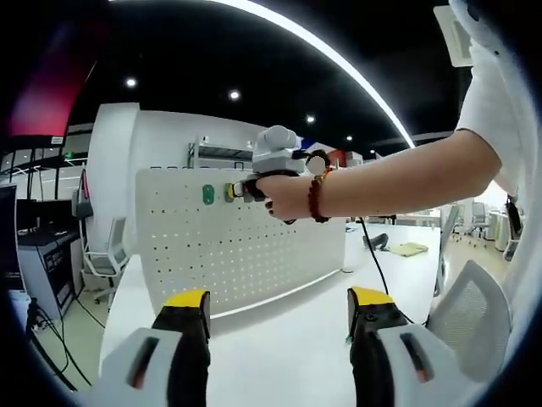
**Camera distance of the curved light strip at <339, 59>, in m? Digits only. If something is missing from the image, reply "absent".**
1.364

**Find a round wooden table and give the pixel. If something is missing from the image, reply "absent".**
absent

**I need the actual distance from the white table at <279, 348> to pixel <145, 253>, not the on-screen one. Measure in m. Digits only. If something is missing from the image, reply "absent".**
0.344

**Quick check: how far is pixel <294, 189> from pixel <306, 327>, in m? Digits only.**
0.341

